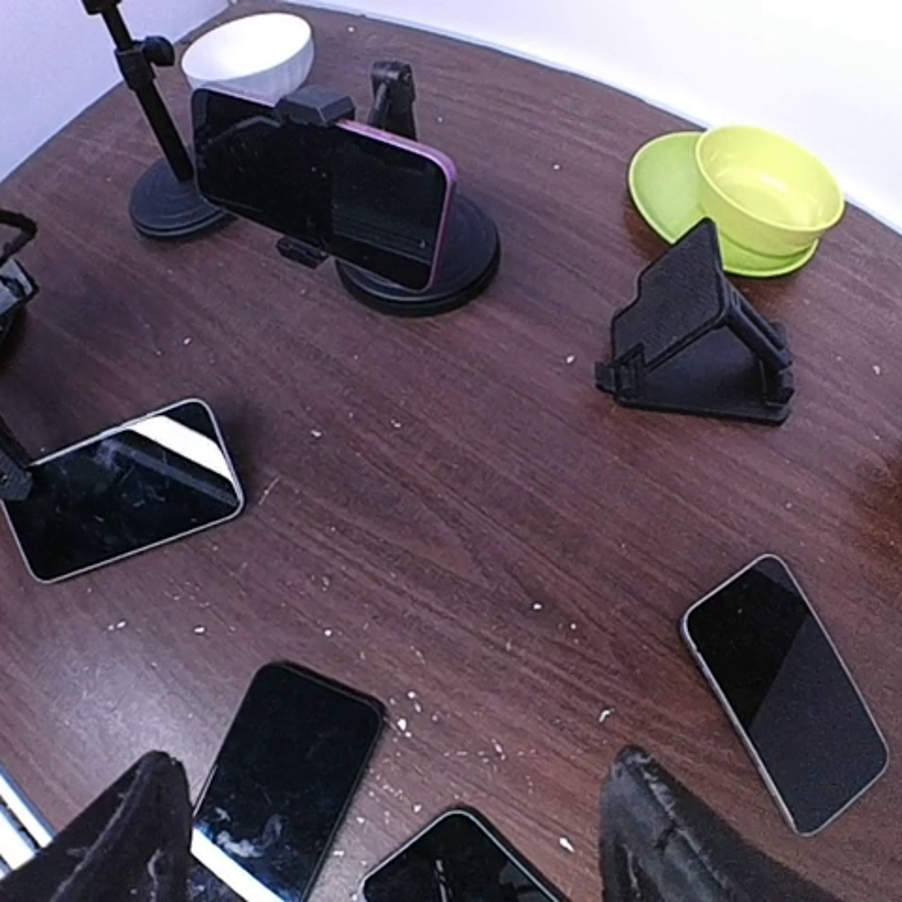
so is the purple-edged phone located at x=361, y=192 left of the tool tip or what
Yes.

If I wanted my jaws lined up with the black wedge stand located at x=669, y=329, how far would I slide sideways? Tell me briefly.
5.8 in to the right, approximately.

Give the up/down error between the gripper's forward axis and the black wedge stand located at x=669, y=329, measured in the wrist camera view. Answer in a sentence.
It's 0.8 in up.

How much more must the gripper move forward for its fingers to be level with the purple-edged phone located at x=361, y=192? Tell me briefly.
Approx. 8.8 in.

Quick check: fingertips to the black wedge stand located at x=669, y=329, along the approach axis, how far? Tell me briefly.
About 9.5 in along the axis.

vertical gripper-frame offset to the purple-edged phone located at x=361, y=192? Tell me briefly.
Just 3.3 in up.

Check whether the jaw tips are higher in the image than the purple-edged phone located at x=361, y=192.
No.

